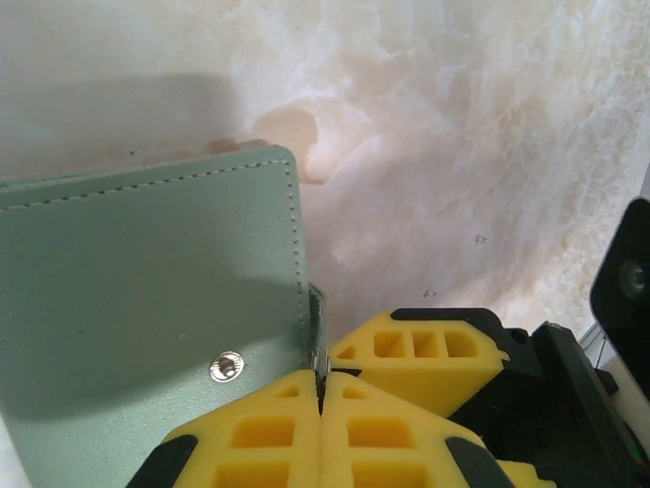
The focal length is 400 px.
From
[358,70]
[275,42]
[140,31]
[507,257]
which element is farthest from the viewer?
[507,257]

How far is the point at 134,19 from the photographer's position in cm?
9.0

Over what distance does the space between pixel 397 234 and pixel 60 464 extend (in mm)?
143

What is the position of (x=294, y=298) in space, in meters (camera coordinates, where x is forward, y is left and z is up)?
(0.105, 0.006, -0.013)

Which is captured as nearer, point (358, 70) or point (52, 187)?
point (52, 187)

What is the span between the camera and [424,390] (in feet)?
0.43

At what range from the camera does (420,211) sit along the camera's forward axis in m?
0.19

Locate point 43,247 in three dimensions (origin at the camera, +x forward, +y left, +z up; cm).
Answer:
(7.3, 5.0, 0.0)

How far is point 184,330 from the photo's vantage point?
91mm

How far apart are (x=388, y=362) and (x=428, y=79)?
115 mm

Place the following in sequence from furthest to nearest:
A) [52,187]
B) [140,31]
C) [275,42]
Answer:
[275,42] > [140,31] > [52,187]

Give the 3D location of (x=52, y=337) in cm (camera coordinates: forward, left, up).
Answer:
(7.8, 5.3, -1.8)

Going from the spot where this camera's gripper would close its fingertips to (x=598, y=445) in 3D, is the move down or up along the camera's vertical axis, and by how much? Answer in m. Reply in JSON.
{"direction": "down", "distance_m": 0.020}

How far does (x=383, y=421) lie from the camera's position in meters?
0.07

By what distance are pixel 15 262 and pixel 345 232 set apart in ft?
0.35

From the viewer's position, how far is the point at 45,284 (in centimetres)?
7.5

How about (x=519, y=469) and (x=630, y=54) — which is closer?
(x=519, y=469)

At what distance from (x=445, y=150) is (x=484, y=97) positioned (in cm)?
3.9

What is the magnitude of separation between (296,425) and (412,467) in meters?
0.02

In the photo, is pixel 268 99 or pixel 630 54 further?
pixel 630 54

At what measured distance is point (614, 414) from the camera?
11.8cm

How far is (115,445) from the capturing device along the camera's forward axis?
92 millimetres

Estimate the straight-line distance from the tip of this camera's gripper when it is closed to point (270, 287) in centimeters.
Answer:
2.8

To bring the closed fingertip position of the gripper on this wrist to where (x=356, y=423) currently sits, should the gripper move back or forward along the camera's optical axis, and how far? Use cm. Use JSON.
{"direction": "back", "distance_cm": 2.5}

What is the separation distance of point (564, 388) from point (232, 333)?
10.3cm

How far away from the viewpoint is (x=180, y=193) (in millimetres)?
83

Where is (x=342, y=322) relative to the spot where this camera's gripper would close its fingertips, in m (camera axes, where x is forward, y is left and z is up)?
(0.079, -0.010, 0.002)
